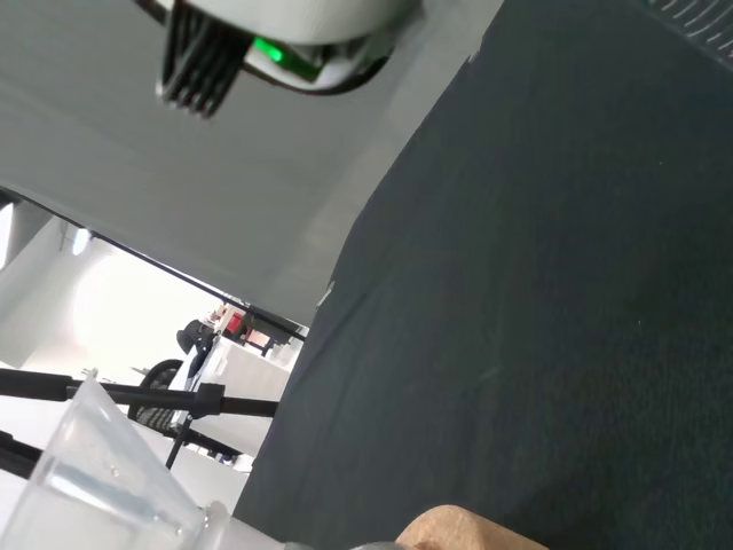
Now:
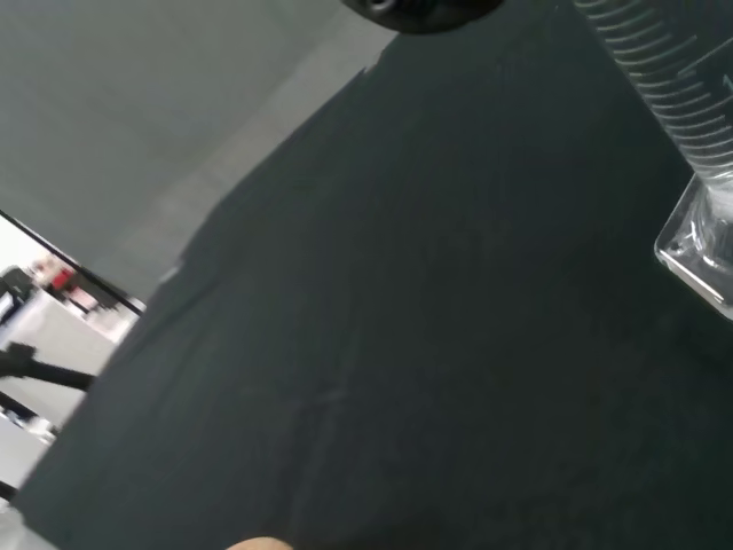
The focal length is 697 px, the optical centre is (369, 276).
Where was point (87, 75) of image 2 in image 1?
[220, 133]
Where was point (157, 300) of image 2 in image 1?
[318, 323]
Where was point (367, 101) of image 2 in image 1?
[474, 88]
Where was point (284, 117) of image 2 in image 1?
[402, 126]
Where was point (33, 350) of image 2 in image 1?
[223, 387]
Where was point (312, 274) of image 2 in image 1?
[450, 264]
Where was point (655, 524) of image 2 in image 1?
out of view
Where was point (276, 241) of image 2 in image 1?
[413, 242]
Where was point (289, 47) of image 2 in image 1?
[393, 58]
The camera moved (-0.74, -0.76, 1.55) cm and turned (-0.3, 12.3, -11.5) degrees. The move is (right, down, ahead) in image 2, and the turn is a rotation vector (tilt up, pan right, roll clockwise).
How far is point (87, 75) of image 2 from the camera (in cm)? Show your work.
Match in image 1: (220, 133)
Lens distortion: small
Corrected for the turn = (220, 133) rotated by (0.3, -12.3, 11.5) degrees = (89, 75)
Shift in x = 89 - 87 = 2 px, too small to triangulate
Depth by eye ~ 193.9 cm
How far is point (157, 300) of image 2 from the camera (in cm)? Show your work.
Match in image 1: (318, 323)
Lens distortion: small
Corrected for the turn = (318, 323) rotated by (0.3, -12.3, 11.5) degrees = (155, 294)
Shift in y = 294 - 300 = -6 px, too small to triangulate
Depth by eye ~ 79.1 cm
